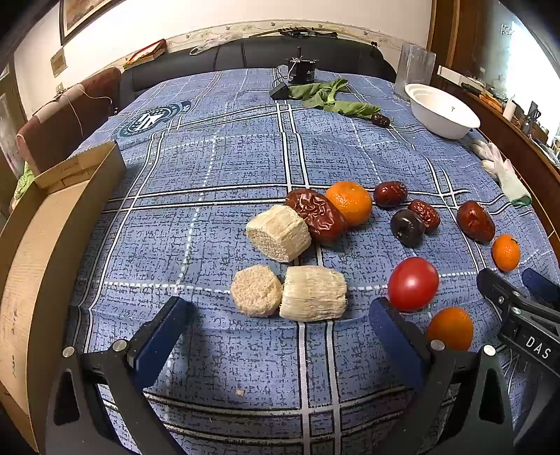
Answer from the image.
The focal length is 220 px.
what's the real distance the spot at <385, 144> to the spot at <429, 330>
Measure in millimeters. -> Just about 188 millimeters.
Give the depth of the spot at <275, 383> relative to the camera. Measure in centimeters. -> Roughly 8.6 centimeters.
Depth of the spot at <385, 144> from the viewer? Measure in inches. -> Roughly 7.7 inches from the viewpoint.
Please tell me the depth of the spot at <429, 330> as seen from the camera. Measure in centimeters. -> 8.6 centimeters from the camera.
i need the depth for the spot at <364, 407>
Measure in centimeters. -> Approximately 7.5 centimeters.
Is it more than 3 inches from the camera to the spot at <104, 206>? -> yep
